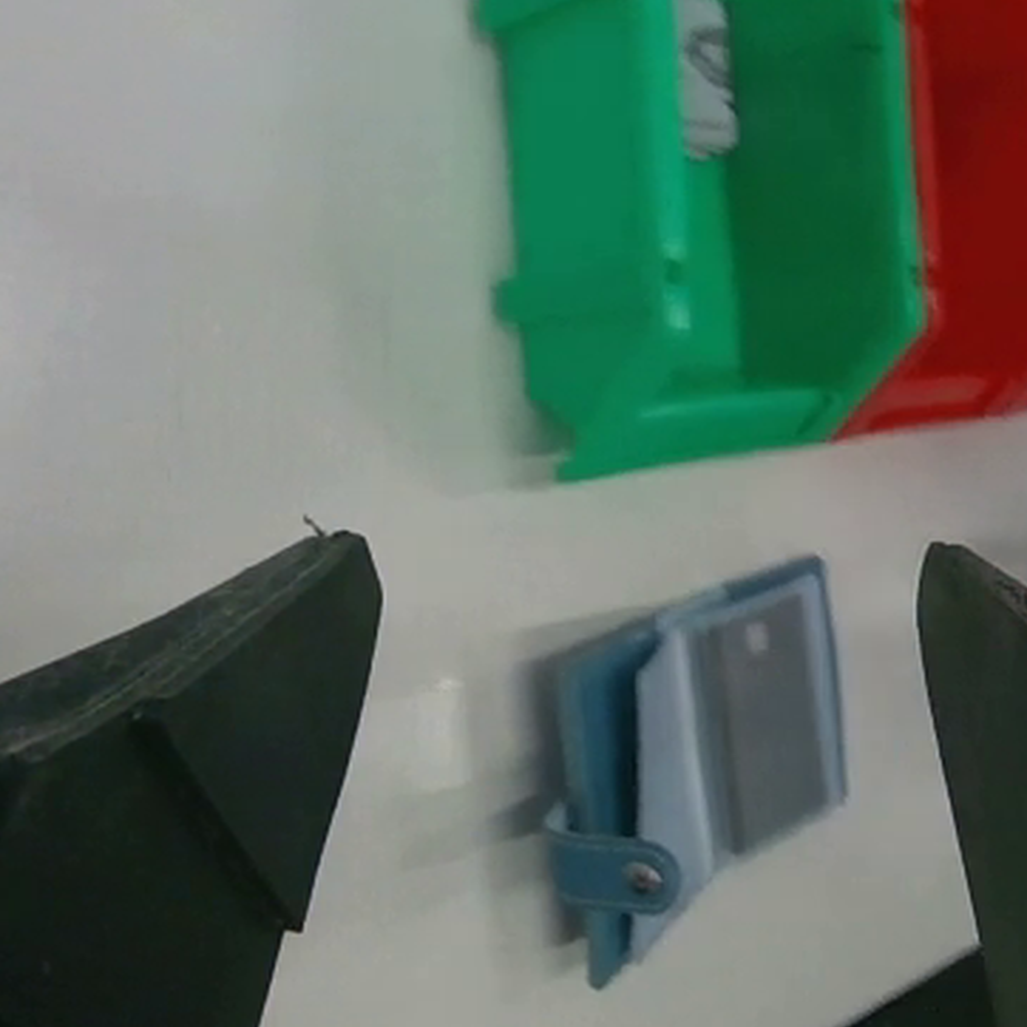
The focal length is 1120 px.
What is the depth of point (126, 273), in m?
0.269
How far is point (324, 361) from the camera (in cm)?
30.5
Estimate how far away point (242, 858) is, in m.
0.104
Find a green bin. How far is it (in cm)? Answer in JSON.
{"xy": [639, 253], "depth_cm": 29.6}
